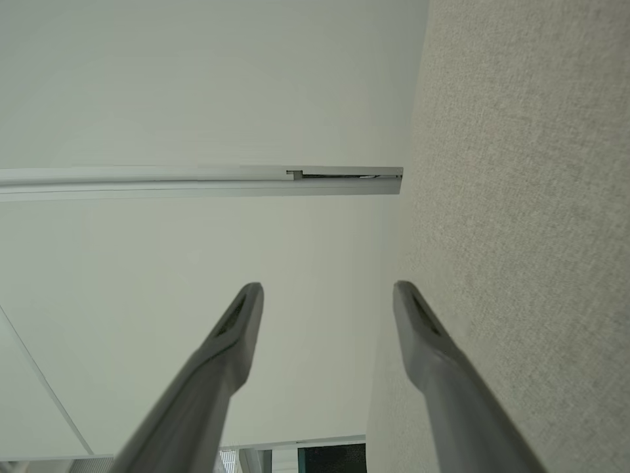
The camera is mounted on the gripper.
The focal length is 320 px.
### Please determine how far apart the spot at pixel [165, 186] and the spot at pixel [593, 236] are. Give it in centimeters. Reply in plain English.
Around 70.8 cm, point to point.

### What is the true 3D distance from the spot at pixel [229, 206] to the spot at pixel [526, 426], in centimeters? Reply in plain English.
Roughly 65.6 cm in a straight line.

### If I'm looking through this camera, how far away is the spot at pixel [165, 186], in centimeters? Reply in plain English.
About 68.4 cm from the camera.

